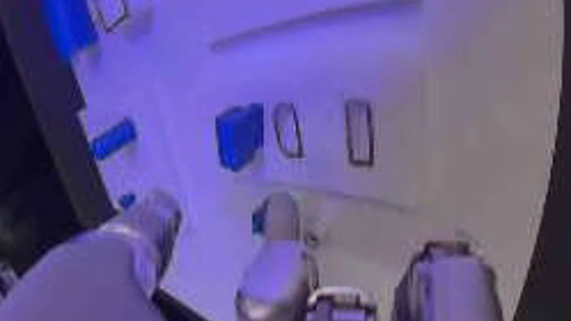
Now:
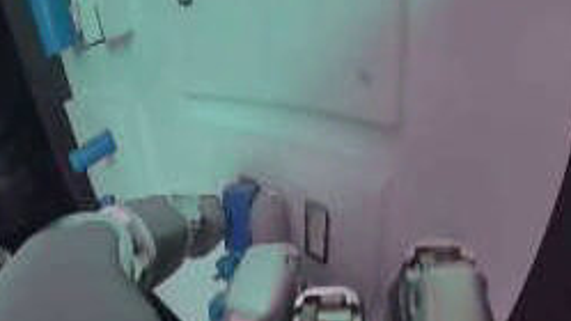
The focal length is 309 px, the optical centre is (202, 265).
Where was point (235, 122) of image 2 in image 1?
[264, 53]
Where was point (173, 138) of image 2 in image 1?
[198, 98]
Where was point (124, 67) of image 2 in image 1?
[145, 44]
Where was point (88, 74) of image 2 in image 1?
[104, 69]
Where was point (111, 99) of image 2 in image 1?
[129, 85]
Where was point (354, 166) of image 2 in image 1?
[386, 53]
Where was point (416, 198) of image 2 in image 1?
[447, 64]
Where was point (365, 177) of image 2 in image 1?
[398, 61]
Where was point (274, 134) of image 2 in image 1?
[305, 50]
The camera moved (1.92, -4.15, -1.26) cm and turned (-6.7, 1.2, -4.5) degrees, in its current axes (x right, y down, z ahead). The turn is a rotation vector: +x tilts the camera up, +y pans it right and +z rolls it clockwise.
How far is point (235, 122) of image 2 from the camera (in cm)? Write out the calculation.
Same point in image 1: (264, 53)
Lens distortion: too large to triangulate
Depth by eye ≈ 13.7 cm
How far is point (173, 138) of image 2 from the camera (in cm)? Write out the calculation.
Same point in image 1: (198, 98)
Lens distortion: too large to triangulate
Depth by eye ≈ 18.3 cm
